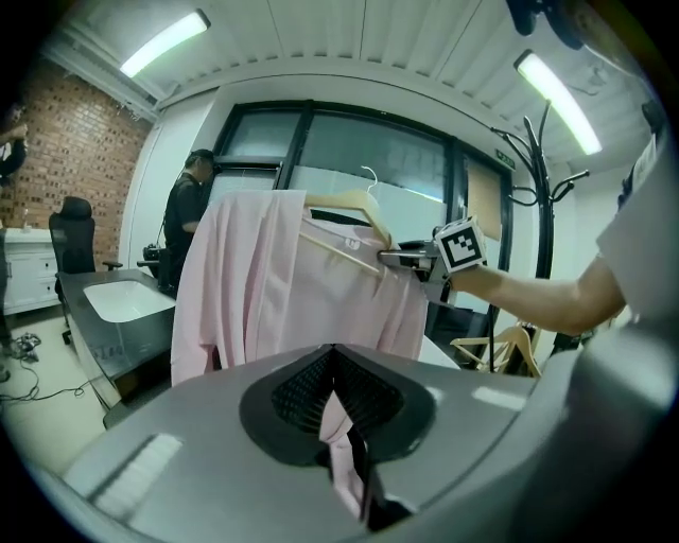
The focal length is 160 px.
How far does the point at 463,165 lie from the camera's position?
4.177ft

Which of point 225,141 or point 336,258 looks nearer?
point 336,258

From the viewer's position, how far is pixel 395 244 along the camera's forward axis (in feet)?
1.058

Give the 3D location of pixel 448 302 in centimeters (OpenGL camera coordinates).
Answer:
(22.0, -7.0, -27.1)

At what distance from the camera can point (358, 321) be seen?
308 mm

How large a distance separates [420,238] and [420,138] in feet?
3.765

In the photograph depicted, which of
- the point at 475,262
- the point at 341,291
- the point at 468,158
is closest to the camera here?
the point at 475,262

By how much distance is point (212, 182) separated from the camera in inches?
54.26

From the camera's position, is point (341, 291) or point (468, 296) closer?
point (341, 291)

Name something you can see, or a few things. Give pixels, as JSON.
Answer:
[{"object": "black coat rack", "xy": [538, 192]}]

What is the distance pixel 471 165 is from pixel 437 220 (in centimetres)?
84.3

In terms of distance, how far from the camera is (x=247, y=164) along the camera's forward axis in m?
1.296

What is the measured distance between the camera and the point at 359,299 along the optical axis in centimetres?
30.8

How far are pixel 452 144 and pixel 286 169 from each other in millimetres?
1782

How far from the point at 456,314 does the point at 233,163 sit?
278.6 cm

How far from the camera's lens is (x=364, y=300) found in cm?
31.1

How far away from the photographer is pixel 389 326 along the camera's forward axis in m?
0.316

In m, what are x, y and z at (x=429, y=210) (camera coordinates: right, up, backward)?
(0.906, 0.550, -1.373)
